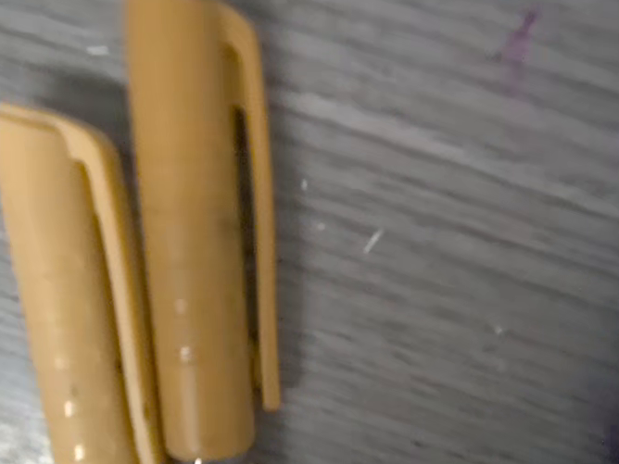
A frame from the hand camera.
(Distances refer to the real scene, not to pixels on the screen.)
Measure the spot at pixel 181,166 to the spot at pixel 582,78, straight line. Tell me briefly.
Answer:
About 2.1 inches.
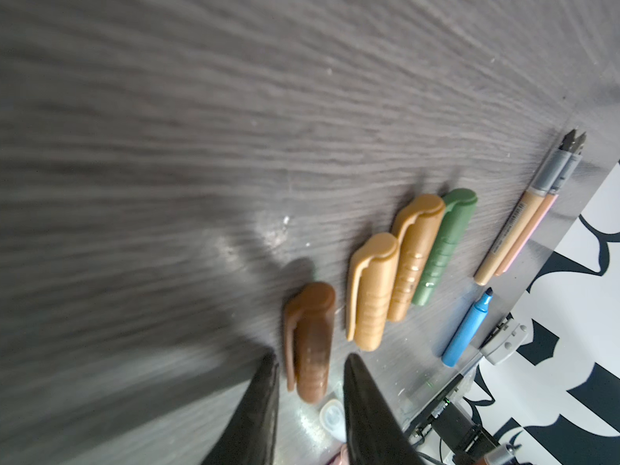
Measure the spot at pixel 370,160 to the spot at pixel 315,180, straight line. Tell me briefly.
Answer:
About 0.8 inches.
